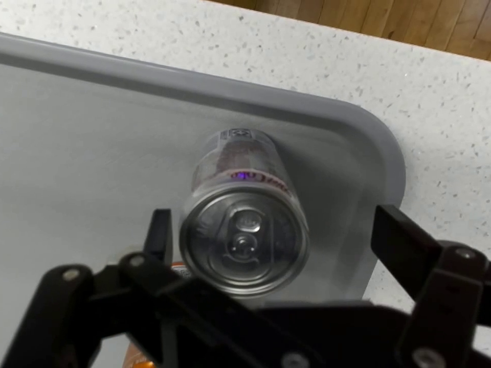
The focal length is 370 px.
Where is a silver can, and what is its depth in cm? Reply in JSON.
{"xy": [243, 244], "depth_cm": 15.0}
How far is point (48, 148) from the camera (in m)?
0.26
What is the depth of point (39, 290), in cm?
9.9
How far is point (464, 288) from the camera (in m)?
0.09
